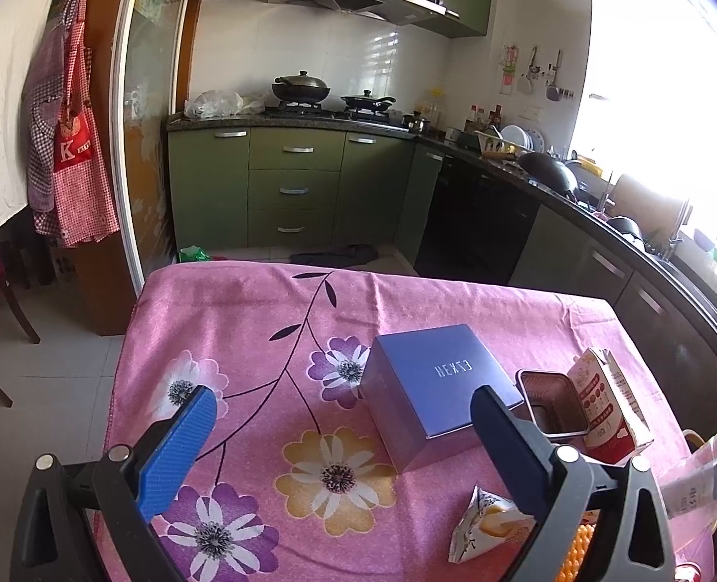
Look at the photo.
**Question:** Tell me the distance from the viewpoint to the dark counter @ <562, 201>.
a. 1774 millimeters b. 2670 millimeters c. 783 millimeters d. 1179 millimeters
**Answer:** c. 783 millimeters

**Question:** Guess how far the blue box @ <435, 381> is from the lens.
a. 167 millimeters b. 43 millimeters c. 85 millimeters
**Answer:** a. 167 millimeters

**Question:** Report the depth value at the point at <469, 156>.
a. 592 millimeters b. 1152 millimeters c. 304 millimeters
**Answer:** b. 1152 millimeters

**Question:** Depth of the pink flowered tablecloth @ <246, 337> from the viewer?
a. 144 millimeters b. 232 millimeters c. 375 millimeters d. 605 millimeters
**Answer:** b. 232 millimeters

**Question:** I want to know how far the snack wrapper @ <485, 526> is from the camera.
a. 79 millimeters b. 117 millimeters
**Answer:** b. 117 millimeters

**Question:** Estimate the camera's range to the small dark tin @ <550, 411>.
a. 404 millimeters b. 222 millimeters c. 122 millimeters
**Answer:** b. 222 millimeters

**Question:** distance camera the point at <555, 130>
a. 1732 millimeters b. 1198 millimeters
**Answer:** b. 1198 millimeters

